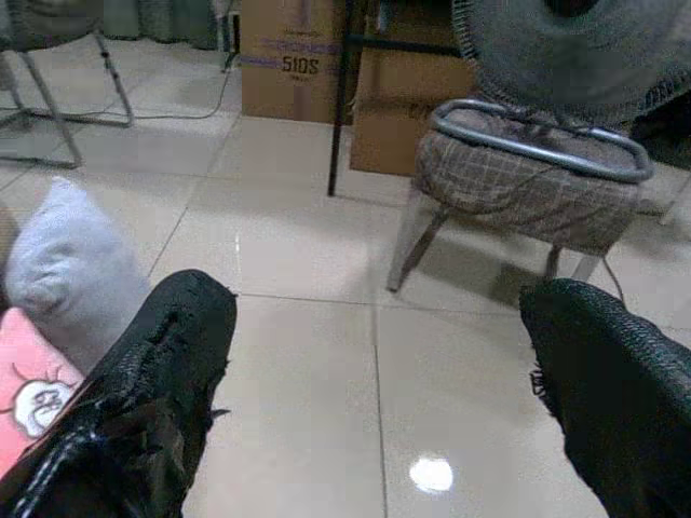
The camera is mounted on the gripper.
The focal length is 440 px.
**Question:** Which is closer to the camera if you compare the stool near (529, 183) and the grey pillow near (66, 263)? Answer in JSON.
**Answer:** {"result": "grey pillow"}

